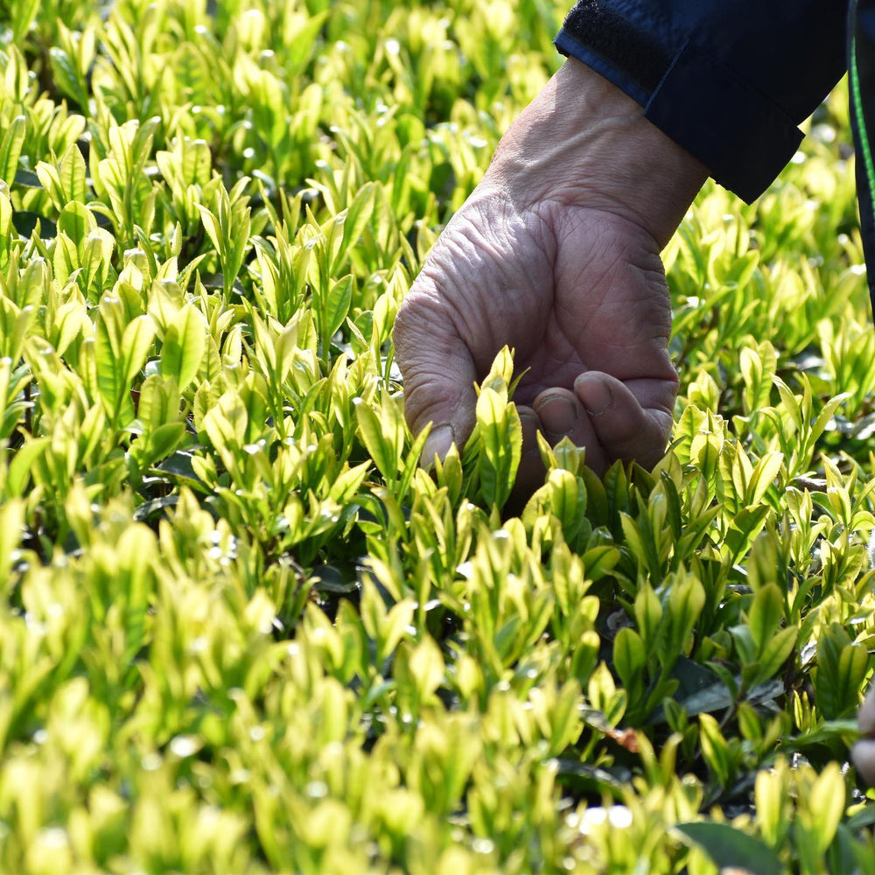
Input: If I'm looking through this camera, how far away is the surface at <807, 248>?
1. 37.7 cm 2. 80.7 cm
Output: 2. 80.7 cm
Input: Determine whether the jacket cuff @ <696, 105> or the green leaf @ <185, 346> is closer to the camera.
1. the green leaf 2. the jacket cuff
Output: 1. the green leaf
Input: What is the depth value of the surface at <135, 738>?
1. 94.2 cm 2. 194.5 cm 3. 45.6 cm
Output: 3. 45.6 cm
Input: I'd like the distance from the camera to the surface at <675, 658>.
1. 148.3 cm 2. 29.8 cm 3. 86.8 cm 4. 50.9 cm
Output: 4. 50.9 cm
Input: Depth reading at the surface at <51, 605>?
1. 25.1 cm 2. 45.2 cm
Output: 2. 45.2 cm
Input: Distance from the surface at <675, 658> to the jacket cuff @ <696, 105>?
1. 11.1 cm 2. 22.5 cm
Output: 2. 22.5 cm
